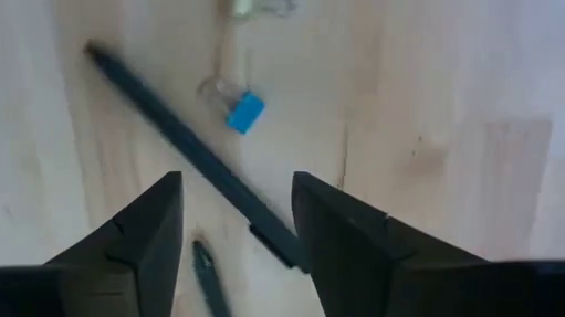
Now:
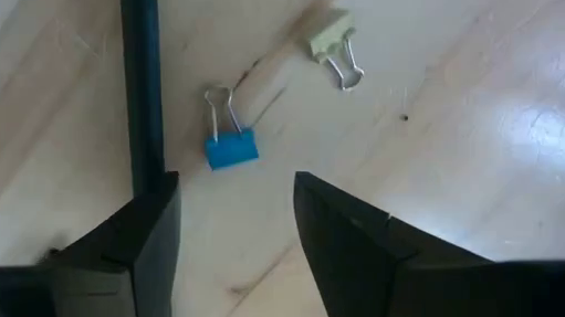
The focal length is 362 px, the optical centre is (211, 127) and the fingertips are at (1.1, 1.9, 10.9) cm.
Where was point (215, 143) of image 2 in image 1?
[233, 118]
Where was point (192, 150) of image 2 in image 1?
[224, 129]
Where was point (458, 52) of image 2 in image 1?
out of view
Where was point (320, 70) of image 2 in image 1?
[261, 17]
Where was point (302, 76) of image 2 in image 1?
[253, 30]
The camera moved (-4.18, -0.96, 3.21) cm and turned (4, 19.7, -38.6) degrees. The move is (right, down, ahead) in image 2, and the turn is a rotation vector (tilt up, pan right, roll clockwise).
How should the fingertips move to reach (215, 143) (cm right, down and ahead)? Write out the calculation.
In image 1: (233, 118)
Lens distortion: small
With the camera's turn undone = (233, 118) rotated by (-4, -19.7, 38.6) degrees = (108, 116)
Disparity in x = 108 − 215 = -107 px
Pixels from centre = 108 − 211 = -103 px
Depth = (focal length × move right − pixels from centre × move ahead) ÷ disparity = (362 × (-4.18) − (-103) × 3.21) ÷ (-107) = (-1513.16 − (-330.63)) ÷ (-107) = -1182.53 ÷ (-107) = 11.1 cm
Right of the camera = (x − centre x) × depth ÷ focal length = (215 − 211) × 11.1 ÷ 362 = 0.1 cm
Down from the camera = (y − centre y) × depth ÷ focal length = (143 − 127) × 11.1 ÷ 362 = 0.5 cm
From the fingertips = (right, down, depth) − fingertips = (0.1, 0.5, 11.1) − (1.1, 1.9, 10.9) = (-1.0, -1.4, 0.2) cm
Between the fingers? maybe
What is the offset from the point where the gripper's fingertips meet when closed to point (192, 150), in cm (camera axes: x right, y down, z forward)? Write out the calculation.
In image 1: (224, 129)
Lens distortion: small
With the camera's turn undone = (224, 129) rotated by (-4, -19.7, 38.6) degrees = (92, 119)
Disparity in x = 92 − 192 = -100 px
Pixels from centre = 92 − 211 = -119 px
Depth = (focal length × move right − pixels from centre × move ahead) ÷ disparity = (362 × (-4.18) − (-119) × 3.21) ÷ (-100) = (-1513.16 − (-381.99)) ÷ (-100) = -1131.17 ÷ (-100) = 11.3 cm
Right of the camera = (x − centre x) × depth ÷ focal length = (192 − 211) × 11.3 ÷ 362 = -0.6 cm
Down from the camera = (y − centre y) × depth ÷ focal length = (150 − 127) × 11.3 ÷ 362 = 0.7 cm
From the fingertips = (right, down, depth) − fingertips = (-0.6, 0.7, 11.3) − (1.1, 1.9, 10.9) = (-1.7, -1.2, 0.4) cm
Between the fingers? maybe
